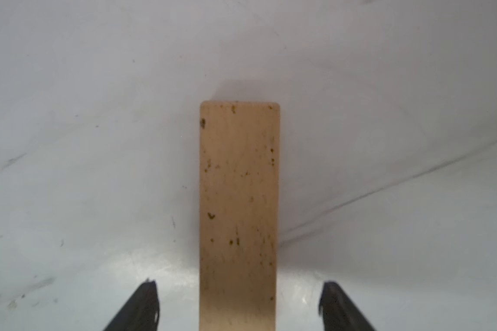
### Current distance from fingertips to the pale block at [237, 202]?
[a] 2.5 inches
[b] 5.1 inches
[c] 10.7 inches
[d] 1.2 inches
d

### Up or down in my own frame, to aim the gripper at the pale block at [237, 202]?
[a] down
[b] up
b

